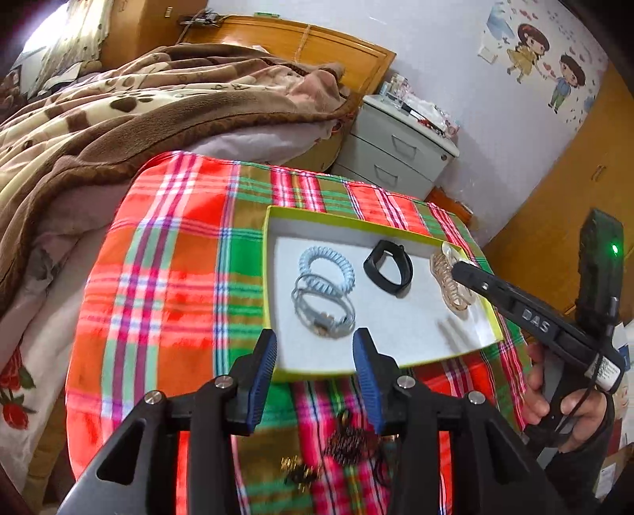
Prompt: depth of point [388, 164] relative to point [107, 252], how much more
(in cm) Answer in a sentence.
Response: Along the optical axis, point [388, 164] is offset behind point [107, 252] by 67.0 centimetres.

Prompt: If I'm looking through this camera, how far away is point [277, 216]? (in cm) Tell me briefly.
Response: The photo places point [277, 216] at a depth of 22.6 centimetres.

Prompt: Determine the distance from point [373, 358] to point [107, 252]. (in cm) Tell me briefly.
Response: The distance of point [373, 358] from point [107, 252] is about 22.6 centimetres.

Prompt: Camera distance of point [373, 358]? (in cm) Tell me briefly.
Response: The depth of point [373, 358] is 9.3 centimetres.

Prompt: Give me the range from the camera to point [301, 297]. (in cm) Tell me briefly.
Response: Looking through the camera, point [301, 297] is about 20.6 centimetres away.

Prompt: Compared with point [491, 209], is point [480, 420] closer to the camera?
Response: yes

